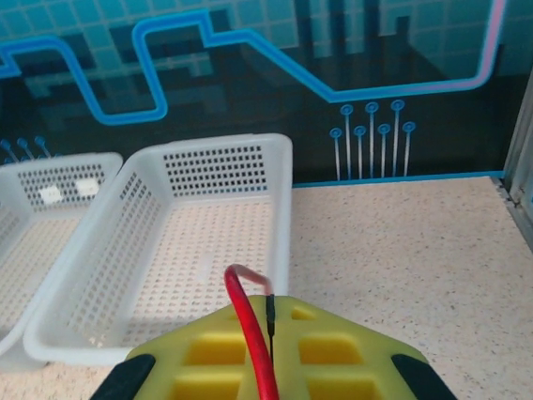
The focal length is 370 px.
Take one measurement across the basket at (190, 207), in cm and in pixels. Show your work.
Real size ~ 29.7 cm
Edge pixels: (48, 290), (290, 190)
Size in pixels = sqrt((290 - 48)**2 + (290 - 190)**2) = 262 px
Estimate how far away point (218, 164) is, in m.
0.594
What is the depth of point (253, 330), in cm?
7.1
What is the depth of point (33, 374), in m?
0.440
